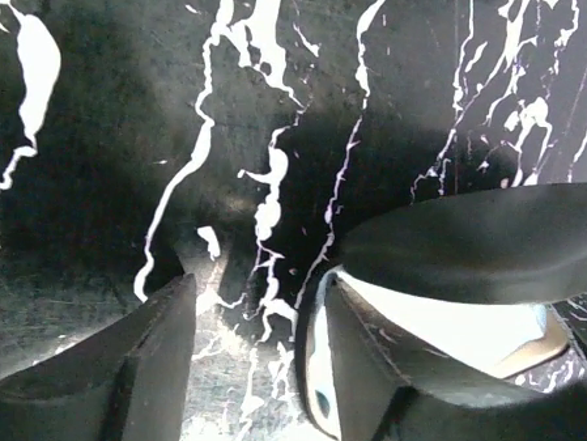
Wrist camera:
Along the camera's viewing axis, the black case lid at column 500, row 244 is 13.3 cm out.
Along the camera's viewing axis, point column 192, row 155 is 13.8 cm out.
Along the camera's viewing axis, point column 340, row 393 is 12.5 cm out.
Along the camera's viewing axis, point column 81, row 77 is 11.7 cm out.
Along the camera's viewing axis, point column 574, row 176 is 23.9 cm out.
Along the camera's viewing axis, point column 313, row 238 is 17.0 cm out.
The depth gap between point column 442, row 374 and the farther point column 501, row 224 is 6.0 cm.
The distance separating point column 192, row 155 and the black case lid at column 500, row 244 is roughly 8.4 cm.
